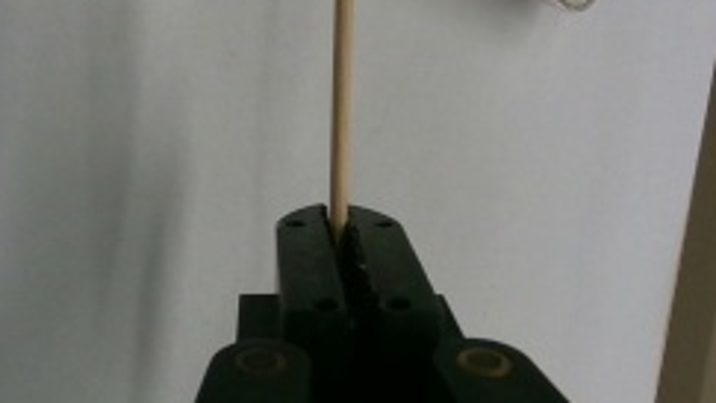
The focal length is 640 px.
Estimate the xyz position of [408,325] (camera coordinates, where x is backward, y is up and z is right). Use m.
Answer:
(-0.078, -0.015, 0.006)

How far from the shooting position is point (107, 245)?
0.365 ft

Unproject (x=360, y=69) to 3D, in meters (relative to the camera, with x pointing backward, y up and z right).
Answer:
(-0.162, 0.033, 0.000)

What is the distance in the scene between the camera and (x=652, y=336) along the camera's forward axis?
40.0 centimetres

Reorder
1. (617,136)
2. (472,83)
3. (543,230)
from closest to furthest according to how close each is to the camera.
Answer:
(472,83)
(543,230)
(617,136)

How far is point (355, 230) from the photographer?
3.88 inches

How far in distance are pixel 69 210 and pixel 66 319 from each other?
0.02m

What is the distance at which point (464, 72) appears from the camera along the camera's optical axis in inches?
7.88

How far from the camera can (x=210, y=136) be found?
0.13m

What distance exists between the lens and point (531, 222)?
0.25 meters

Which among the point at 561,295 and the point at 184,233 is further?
the point at 561,295

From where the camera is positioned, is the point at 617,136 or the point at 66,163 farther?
the point at 617,136

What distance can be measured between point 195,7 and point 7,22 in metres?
0.04

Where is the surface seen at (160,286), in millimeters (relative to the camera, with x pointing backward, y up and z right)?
(-121, -17, -39)

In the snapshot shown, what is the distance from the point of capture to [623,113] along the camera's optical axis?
1.017ft

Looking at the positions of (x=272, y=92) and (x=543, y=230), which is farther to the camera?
(x=543, y=230)

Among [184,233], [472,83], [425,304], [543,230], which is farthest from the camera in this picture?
[543,230]

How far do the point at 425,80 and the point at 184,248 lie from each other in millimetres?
91

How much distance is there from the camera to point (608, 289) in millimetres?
327

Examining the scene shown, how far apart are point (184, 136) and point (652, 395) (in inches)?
15.37

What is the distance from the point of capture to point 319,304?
0.08m

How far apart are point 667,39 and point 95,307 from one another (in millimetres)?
326

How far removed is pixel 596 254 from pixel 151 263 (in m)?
0.24
